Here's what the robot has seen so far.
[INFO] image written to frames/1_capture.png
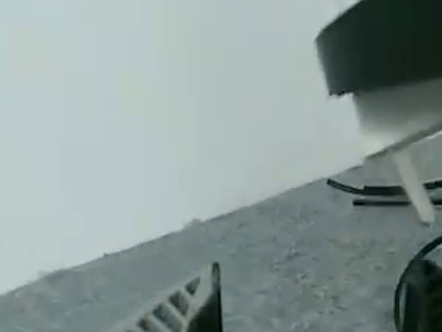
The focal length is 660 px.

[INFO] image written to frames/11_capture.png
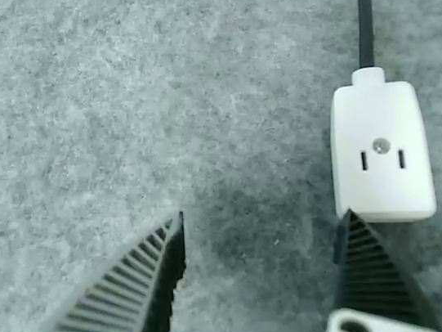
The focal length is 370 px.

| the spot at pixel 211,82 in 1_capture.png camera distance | 530 millimetres |
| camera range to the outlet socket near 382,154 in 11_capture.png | 123 millimetres |
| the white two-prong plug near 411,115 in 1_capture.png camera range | 113 millimetres |
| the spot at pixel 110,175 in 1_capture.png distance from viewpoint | 516 millimetres |
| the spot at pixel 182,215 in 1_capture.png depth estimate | 552 millimetres |
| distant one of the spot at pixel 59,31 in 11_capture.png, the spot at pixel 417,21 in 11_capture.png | the spot at pixel 59,31 in 11_capture.png |
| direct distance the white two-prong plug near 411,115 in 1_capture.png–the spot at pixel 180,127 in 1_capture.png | 421 millimetres |
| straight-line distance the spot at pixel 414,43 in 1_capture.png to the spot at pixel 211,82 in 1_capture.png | 440 millimetres |
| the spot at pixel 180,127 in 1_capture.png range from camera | 529 millimetres |
